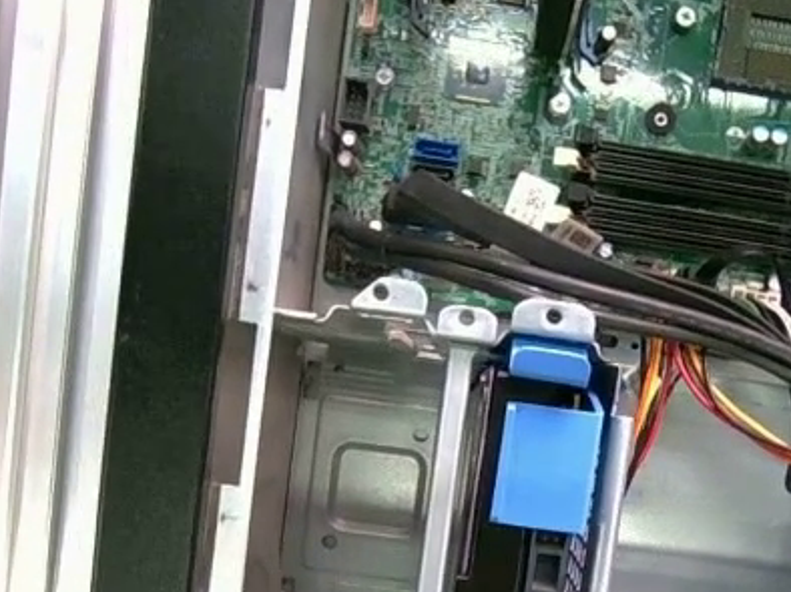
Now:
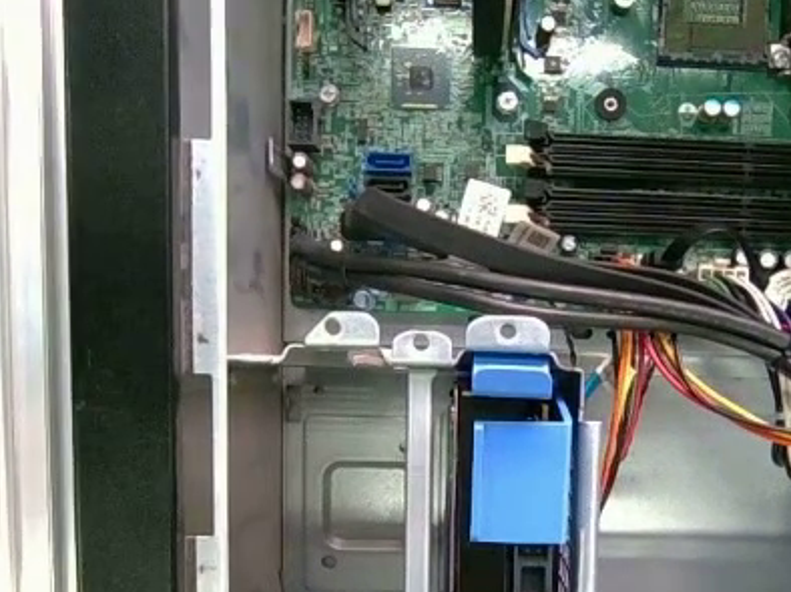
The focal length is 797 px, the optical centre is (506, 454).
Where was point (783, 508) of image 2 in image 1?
[787, 539]
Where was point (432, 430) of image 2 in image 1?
[467, 406]
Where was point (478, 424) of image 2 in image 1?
[511, 405]
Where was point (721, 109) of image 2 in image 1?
[769, 136]
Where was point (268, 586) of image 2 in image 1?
[269, 557]
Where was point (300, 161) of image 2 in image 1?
[349, 139]
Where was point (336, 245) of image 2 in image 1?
[375, 226]
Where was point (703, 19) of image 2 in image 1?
[760, 46]
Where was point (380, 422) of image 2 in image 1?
[396, 408]
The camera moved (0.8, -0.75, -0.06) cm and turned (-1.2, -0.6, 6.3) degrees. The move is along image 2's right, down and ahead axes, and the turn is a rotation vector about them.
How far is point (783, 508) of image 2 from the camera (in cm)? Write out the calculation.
Same point in image 1: (787, 539)
Lens distortion: small
With the camera's turn undone = (787, 539) rotated by (1.2, 0.6, -6.3) degrees = (803, 491)
Shift in x = 803 - 783 = 20 px
Pixels from centre = 803 - 506 = 297 px
Depth = (focal length × move right - pixels from centre × move ahead) / shift = (797 × 0.8 - 297 × (-0.06)) / 20 = (637.6 - (-17.82)) / 20 = 655.42 / 20 = 32.8 cm
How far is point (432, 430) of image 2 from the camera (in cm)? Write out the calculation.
Same point in image 1: (467, 406)
Lens distortion: small
With the camera's turn undone = (467, 406) rotated by (1.2, 0.6, -6.3) degrees = (469, 393)
Shift in x = 469 - 432 = 37 px
Pixels from centre = 469 - 506 = -37 px
Depth = (focal length × move right - pixels from centre × move ahead) / shift = (797 × 0.8 - (-37) × (-0.06)) / 37 = (637.6 - 2.22) / 37 = 635.38 / 37 = 17.2 cm
